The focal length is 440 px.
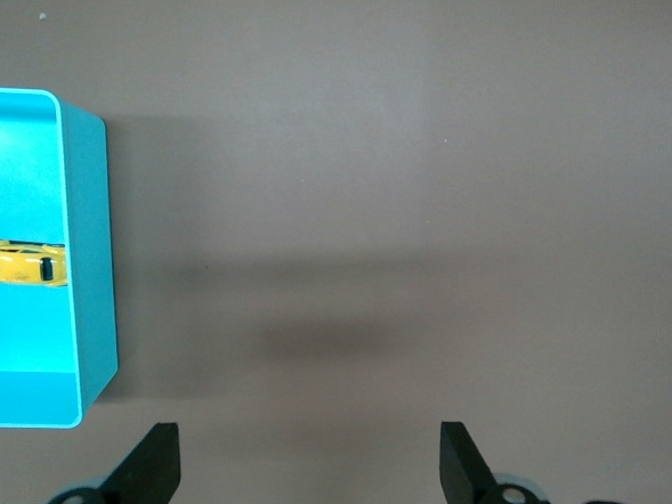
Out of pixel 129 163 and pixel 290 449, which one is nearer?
pixel 129 163

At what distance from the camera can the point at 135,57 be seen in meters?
0.455

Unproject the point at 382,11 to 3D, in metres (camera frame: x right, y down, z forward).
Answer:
(0.048, -0.245, 0.454)

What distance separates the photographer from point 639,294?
0.526m

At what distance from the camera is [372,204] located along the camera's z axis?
494 millimetres

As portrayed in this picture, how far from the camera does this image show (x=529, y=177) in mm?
493

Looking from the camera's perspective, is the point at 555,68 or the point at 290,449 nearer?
the point at 555,68

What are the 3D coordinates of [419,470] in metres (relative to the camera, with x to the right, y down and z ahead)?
(0.109, 0.285, 0.566)

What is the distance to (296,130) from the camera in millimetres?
476

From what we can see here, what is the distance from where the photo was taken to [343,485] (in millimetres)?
568

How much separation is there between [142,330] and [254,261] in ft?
0.521

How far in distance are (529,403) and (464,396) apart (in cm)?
8.5

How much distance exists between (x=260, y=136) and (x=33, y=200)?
0.846 feet

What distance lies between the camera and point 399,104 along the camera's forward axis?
473 mm

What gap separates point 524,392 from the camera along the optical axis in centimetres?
54.7

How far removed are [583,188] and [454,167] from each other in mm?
152

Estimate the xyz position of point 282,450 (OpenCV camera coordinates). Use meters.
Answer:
(-0.068, 0.253, 0.554)

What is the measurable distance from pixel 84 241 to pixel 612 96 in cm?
57.0

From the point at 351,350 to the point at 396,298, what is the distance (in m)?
0.083

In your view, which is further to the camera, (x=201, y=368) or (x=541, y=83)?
(x=201, y=368)

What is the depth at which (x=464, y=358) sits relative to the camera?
53.6 centimetres
